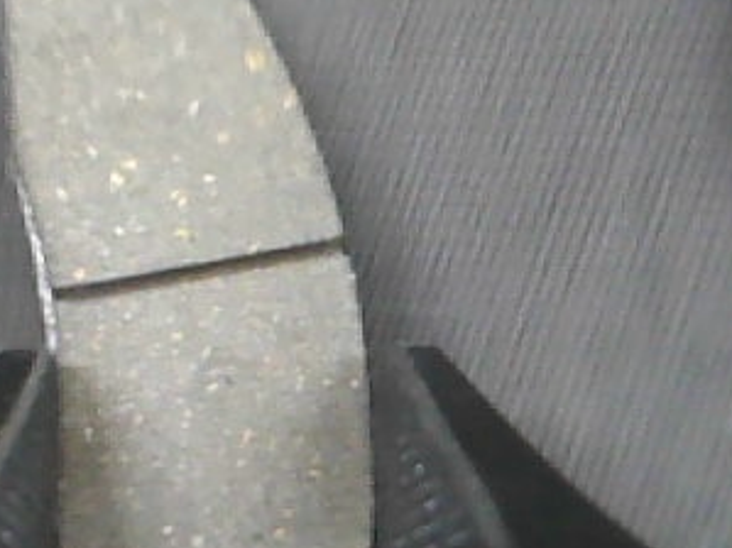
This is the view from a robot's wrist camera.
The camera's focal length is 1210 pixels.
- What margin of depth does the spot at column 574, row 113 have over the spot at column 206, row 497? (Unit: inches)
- 1.4 inches
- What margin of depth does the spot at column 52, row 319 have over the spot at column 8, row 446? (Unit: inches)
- 1.1 inches
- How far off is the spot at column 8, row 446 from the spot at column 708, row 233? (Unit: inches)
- 3.8 inches
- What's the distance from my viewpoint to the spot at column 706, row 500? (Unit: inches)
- 6.1 inches
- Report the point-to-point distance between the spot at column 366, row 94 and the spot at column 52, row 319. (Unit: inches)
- 2.2 inches
